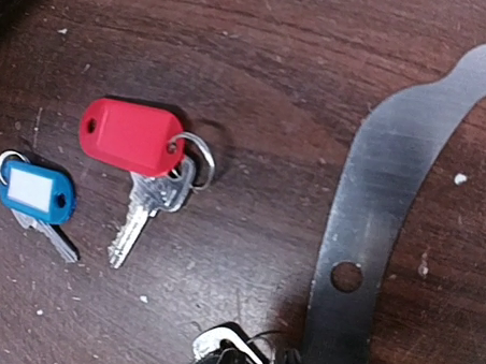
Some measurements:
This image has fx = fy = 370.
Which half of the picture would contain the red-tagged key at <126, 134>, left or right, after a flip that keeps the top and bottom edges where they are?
right
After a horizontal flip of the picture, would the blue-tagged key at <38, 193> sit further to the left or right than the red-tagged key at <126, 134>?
right
